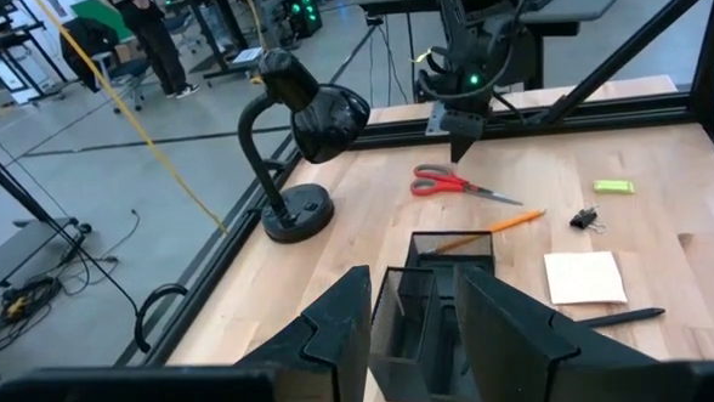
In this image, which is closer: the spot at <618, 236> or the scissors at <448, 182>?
spot at <618, 236>
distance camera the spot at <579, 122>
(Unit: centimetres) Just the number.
66.5
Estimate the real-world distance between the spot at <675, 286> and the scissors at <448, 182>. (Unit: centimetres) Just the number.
33.2
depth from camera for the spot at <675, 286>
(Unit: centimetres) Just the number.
40.8
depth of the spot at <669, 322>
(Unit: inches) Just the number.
15.0
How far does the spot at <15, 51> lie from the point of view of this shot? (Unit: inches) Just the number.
216.4
